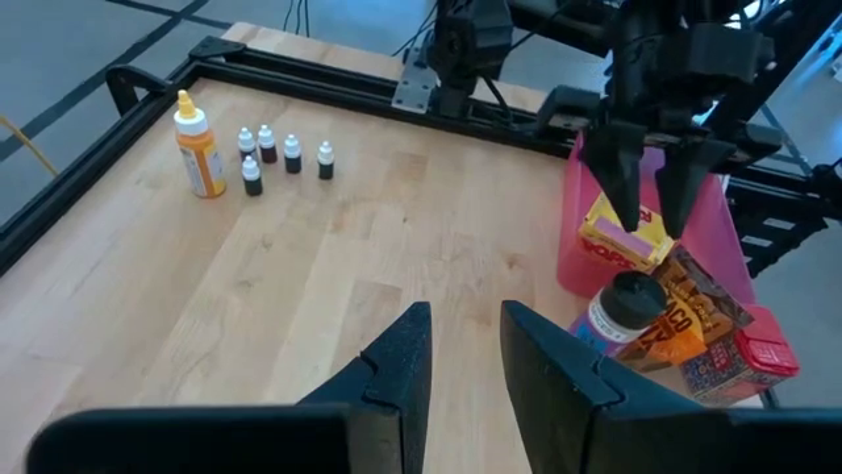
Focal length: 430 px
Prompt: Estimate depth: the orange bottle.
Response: 413 mm.

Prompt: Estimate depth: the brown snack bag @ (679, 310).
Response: 362 mm.

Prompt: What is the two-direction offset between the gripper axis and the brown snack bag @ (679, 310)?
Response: 208 mm to the right / 123 mm down.

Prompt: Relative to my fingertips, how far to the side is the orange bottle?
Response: 232 mm to the left.

